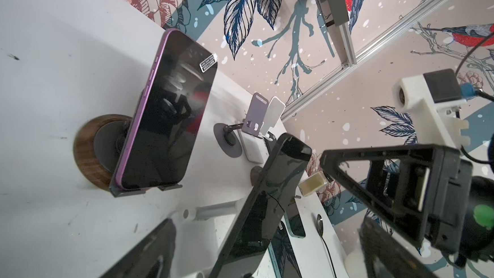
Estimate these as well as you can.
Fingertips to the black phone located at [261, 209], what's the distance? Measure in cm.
8.9 centimeters
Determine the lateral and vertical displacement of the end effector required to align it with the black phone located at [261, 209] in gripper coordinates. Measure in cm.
0.5 centimeters to the left, 6.5 centimeters down
